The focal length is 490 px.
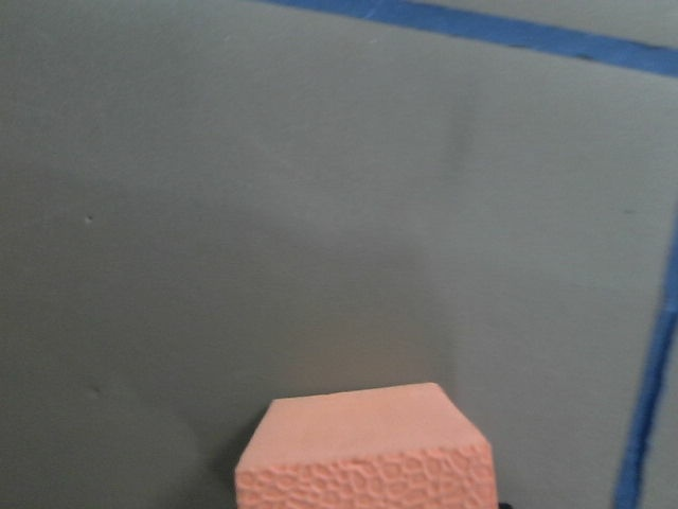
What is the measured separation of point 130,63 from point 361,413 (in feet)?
0.514

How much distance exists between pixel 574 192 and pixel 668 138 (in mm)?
39

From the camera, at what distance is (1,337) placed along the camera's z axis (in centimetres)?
19.1

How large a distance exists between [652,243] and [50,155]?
0.229m

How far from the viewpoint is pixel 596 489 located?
0.178m

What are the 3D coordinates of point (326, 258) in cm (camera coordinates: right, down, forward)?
(-0.5, 0.1, 18.5)

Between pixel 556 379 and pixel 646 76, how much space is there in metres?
0.115

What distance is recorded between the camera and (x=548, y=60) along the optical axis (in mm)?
180

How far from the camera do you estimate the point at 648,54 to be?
178 millimetres

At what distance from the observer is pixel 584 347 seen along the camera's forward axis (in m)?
0.178

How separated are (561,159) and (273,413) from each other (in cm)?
13.7

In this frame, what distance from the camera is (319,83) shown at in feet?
0.610

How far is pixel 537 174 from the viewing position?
18.0cm

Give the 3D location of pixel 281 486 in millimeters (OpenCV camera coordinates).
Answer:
(-15, 58, 124)

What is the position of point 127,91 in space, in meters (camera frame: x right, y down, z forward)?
(-0.082, -0.064, 0.191)

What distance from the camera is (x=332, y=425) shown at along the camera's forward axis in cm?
14.7

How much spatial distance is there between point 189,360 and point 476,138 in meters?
0.136

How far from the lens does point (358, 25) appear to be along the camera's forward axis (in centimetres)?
18.5
